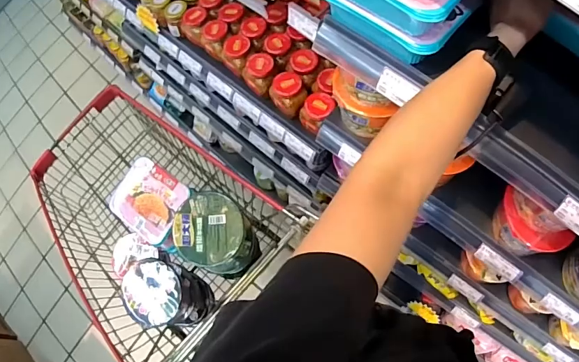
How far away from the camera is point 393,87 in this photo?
53.9cm

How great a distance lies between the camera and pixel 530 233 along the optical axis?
628 millimetres

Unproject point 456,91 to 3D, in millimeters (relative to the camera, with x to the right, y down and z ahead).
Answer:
(156, -86, 381)

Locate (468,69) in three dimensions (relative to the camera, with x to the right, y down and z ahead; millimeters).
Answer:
(175, -113, 393)

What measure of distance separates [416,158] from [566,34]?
0.356m

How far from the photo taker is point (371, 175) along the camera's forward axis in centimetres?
35.3

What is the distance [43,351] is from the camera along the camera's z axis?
1.588 m

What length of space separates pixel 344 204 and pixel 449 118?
0.437ft

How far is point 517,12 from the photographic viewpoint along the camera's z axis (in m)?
0.433

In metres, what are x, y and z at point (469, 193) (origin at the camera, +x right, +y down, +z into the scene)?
(0.333, 0.023, 0.754)

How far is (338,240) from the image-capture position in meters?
0.317

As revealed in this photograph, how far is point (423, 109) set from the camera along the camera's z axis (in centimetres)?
37.5

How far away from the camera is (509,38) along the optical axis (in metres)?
0.414

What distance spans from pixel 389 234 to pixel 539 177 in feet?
0.895

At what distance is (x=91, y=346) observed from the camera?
1553 mm
